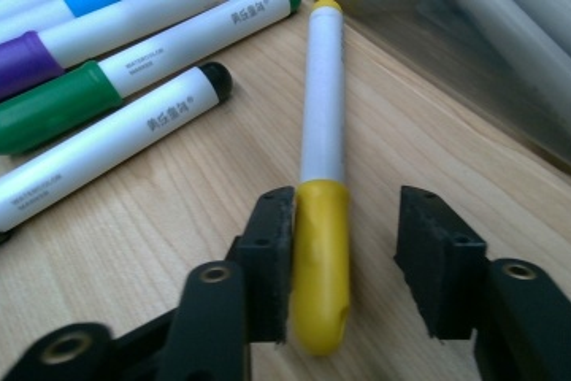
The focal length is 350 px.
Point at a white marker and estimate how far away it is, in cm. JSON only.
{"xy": [35, 186], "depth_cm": 10.8}
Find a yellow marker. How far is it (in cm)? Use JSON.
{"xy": [319, 296], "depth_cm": 7.7}
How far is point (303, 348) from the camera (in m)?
0.10
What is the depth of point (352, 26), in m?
0.16
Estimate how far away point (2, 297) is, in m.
0.10
